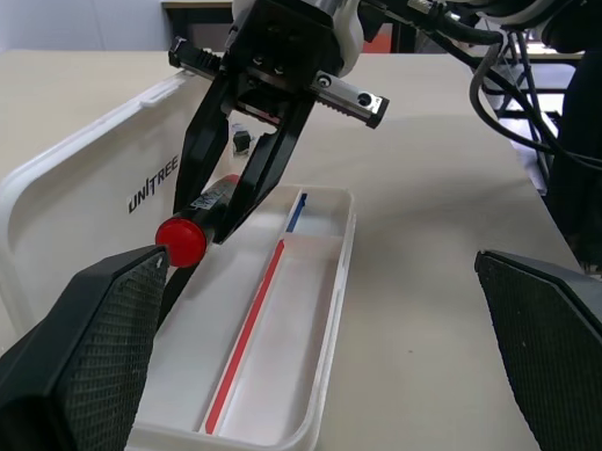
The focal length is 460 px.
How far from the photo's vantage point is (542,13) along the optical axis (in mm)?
274

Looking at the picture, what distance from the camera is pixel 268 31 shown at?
0.649 ft

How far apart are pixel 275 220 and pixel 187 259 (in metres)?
0.135

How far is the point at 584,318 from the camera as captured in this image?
0.224 ft

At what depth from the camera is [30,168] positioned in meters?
0.145

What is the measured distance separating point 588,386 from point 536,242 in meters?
0.259

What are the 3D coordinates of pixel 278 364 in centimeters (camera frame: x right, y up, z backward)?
(-1.0, -6.6, -21.5)

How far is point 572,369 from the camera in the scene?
0.069 m

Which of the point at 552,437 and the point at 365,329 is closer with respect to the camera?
the point at 552,437

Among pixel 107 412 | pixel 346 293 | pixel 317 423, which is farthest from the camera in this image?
pixel 346 293

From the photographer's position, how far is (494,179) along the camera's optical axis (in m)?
0.372

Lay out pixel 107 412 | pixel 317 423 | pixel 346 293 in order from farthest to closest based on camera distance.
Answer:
pixel 346 293 → pixel 317 423 → pixel 107 412

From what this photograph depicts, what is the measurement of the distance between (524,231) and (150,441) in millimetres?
264

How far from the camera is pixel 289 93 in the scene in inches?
8.34

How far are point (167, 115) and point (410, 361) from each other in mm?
173

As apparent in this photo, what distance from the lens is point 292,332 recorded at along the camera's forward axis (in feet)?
0.763

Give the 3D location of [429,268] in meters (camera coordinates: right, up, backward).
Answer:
(0.077, -0.026, -0.275)

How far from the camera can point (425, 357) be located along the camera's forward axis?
0.709ft

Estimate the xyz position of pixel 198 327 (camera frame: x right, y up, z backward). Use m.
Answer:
(-0.053, -0.053, -0.234)

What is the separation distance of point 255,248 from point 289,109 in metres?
0.107

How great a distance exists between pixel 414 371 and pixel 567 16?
0.232 metres

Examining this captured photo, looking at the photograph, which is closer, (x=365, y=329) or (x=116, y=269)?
(x=116, y=269)
